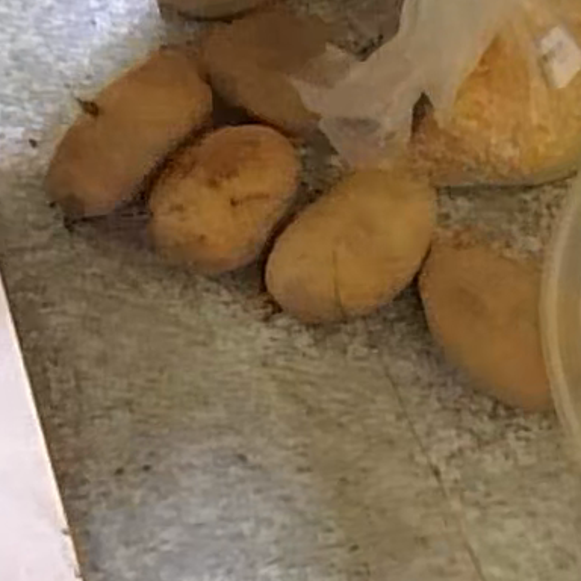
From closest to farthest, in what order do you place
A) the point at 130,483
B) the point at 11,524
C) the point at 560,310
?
the point at 11,524, the point at 560,310, the point at 130,483

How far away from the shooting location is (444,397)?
54.1 cm

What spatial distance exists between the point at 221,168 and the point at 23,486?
0.682 ft

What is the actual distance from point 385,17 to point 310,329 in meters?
0.25

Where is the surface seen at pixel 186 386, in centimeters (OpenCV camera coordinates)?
(-6.1, 5.7, 56.0)

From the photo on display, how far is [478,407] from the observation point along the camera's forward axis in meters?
0.54

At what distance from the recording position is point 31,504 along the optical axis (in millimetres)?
421

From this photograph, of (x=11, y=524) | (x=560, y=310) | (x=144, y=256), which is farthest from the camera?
(x=144, y=256)

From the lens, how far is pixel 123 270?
1.934 ft

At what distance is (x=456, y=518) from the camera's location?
1.671 ft

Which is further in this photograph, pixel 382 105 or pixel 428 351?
pixel 428 351

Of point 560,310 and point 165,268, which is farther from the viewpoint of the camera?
point 165,268

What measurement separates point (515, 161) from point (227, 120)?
185mm

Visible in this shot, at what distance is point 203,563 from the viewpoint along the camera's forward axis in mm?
515

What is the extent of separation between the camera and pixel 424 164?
579 millimetres

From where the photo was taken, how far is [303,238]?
1.738ft

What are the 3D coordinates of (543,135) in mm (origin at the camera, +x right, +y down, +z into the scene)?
(148, -90, 527)

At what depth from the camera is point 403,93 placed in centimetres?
48.7

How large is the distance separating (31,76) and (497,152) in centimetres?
33.8

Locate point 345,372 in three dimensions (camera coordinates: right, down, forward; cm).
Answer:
(3.3, 4.8, 55.0)

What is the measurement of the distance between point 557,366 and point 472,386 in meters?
0.07

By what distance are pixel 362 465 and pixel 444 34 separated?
0.24 metres
